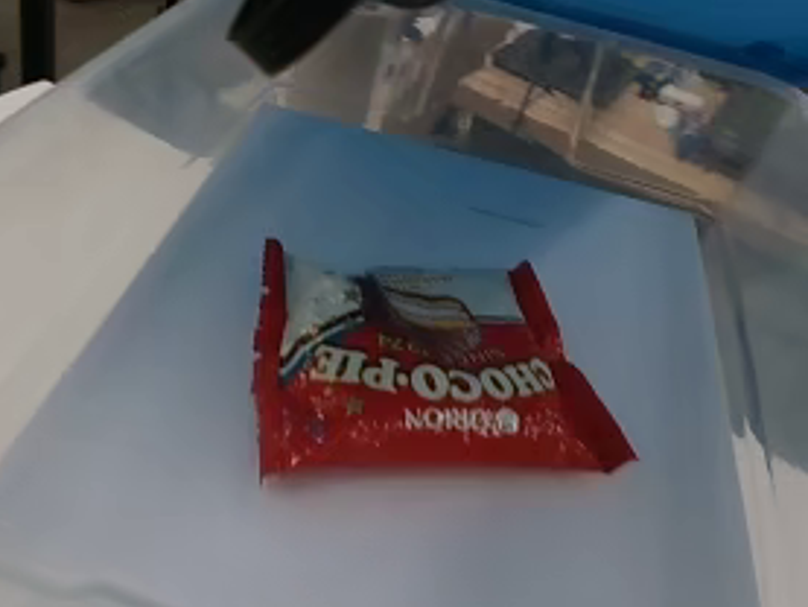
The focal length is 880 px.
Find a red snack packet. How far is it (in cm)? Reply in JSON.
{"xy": [392, 366], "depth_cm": 26.9}
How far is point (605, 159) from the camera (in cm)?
44.9
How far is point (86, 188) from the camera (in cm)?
32.8
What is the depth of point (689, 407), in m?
0.321
